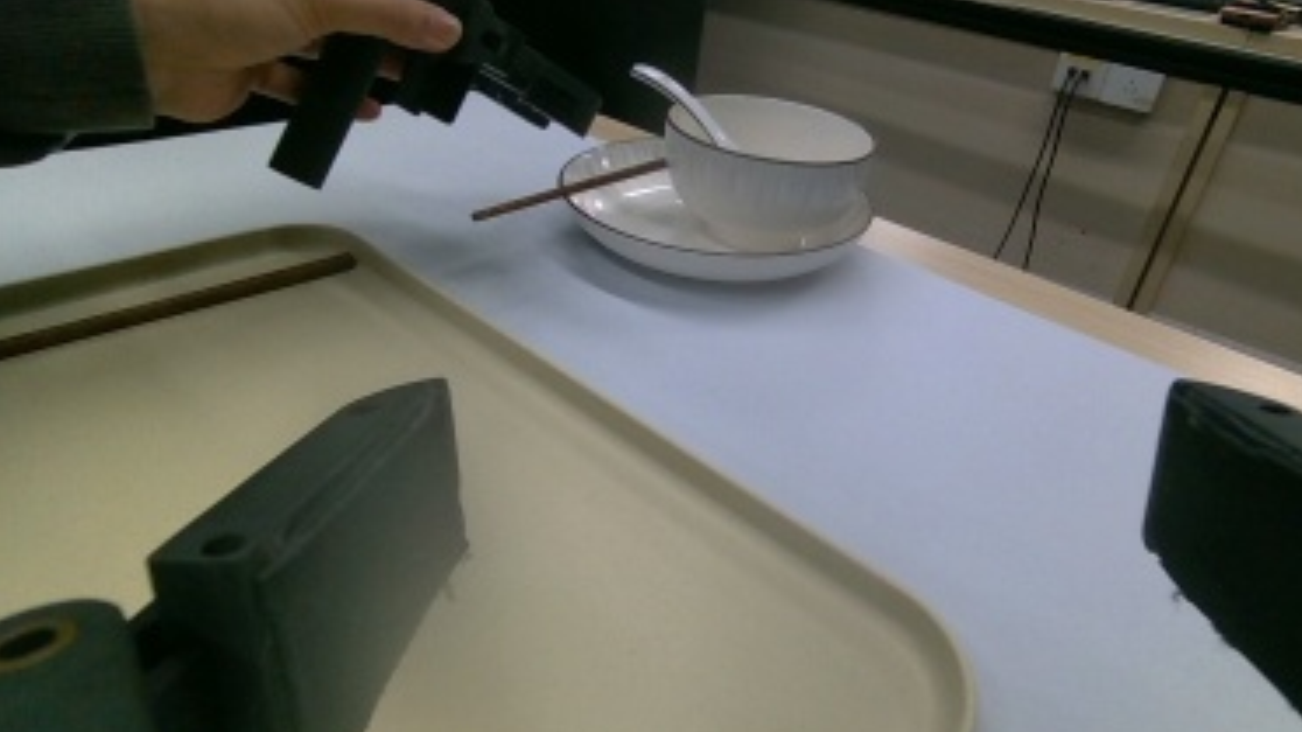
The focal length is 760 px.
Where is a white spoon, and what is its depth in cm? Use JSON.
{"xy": [645, 71], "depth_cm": 42.3}
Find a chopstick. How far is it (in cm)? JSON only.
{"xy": [628, 173], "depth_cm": 45.8}
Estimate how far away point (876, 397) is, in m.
0.333
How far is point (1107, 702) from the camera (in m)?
0.217
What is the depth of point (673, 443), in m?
0.268
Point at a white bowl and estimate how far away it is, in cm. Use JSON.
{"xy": [775, 190], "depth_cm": 37.6}
